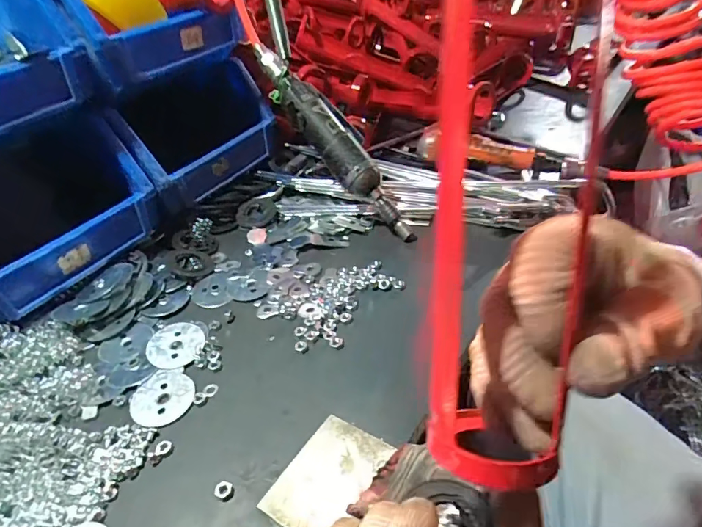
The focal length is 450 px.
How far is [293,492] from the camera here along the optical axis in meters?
0.270

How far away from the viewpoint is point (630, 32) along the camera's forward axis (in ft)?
1.556

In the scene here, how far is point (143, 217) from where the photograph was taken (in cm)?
47.8

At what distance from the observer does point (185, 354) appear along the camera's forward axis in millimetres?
373

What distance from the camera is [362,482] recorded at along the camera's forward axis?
0.890ft

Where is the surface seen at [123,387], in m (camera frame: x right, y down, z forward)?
(-0.181, 0.098, 0.354)

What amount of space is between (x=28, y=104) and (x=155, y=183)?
126mm

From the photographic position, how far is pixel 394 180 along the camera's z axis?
1.788ft

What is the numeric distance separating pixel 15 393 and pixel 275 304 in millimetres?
213

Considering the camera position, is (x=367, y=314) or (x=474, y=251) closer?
(x=367, y=314)

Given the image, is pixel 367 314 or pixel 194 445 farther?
pixel 367 314

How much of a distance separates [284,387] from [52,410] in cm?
17.8

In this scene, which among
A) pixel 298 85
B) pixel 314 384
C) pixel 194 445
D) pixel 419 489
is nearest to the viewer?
pixel 419 489

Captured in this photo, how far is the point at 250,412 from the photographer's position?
32.8cm

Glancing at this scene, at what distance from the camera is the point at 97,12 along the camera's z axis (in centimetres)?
46.9

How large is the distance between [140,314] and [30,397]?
10.8cm

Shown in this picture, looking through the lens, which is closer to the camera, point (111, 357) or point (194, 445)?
point (194, 445)

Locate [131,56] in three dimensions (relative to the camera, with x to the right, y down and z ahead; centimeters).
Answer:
(-21.4, -20.2, 44.1)

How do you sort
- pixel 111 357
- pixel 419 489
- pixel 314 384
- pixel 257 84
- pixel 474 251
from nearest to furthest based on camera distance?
pixel 419 489, pixel 314 384, pixel 111 357, pixel 474 251, pixel 257 84

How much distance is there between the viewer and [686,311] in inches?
6.79

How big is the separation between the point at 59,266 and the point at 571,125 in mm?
662

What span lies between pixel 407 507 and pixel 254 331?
240 mm

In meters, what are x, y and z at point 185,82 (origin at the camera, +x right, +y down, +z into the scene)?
(-0.207, -0.226, 0.566)
